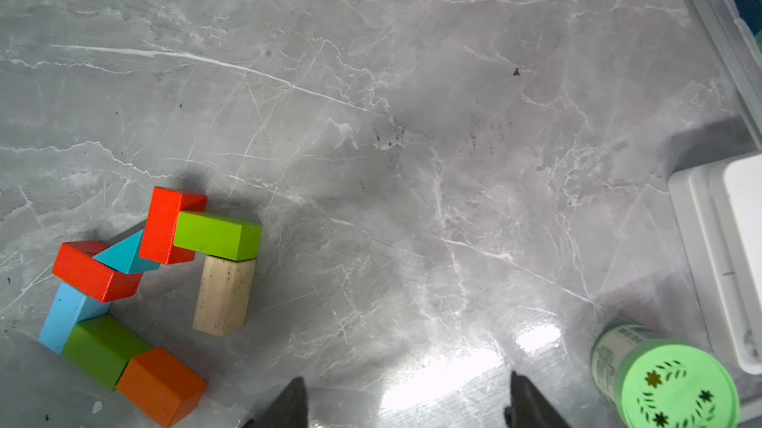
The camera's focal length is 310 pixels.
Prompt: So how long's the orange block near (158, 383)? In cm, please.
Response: It measures roughly 6.8cm.

